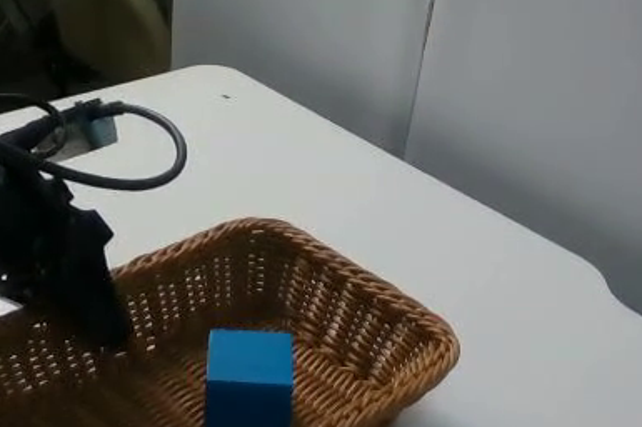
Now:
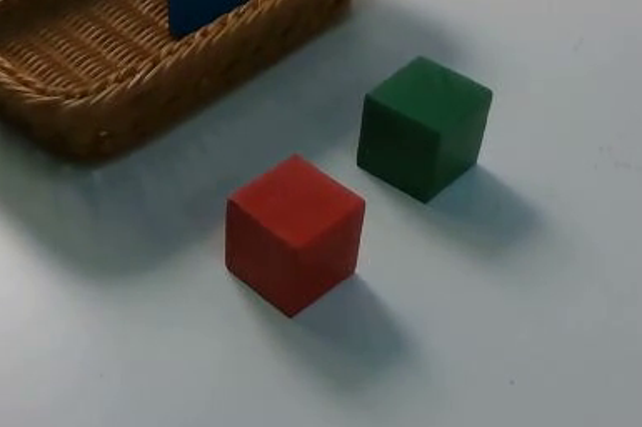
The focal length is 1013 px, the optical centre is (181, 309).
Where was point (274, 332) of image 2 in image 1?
out of view
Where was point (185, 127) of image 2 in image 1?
out of view
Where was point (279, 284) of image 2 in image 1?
out of view
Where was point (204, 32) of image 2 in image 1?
out of view
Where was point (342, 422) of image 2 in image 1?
out of view
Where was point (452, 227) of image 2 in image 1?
out of view
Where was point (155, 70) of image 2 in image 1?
out of view
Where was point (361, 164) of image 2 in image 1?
out of view
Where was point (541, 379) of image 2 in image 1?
out of view
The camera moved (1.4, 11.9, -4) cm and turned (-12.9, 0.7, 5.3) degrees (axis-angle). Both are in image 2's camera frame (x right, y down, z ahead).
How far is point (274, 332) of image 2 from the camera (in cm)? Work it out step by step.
In image 1: out of view, so can't triangulate
Estimated depth ≈ 50.4 cm
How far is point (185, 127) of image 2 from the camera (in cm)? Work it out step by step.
In image 1: out of view, so can't triangulate
Estimated depth ≈ 61.3 cm
